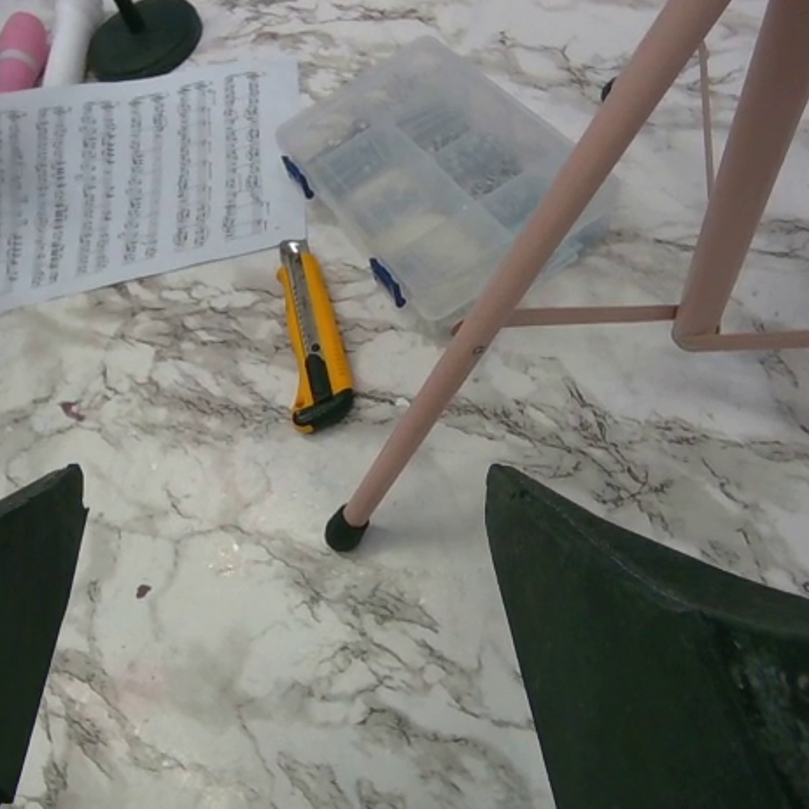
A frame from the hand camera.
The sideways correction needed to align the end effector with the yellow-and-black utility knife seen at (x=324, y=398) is 0.6 inches to the right.
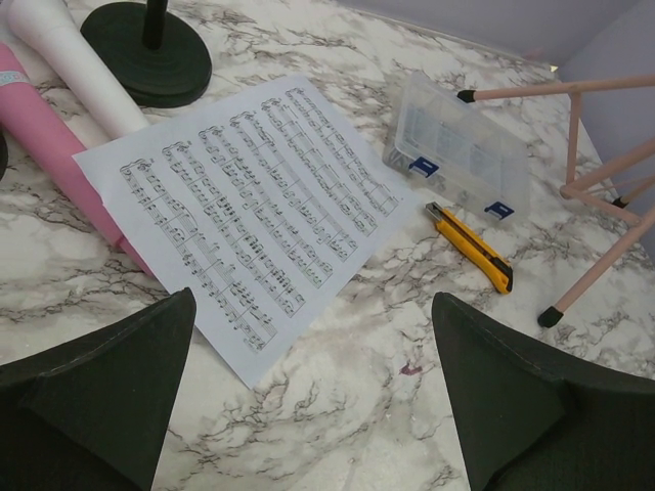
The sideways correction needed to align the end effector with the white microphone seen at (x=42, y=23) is 8.6 inches to the left.
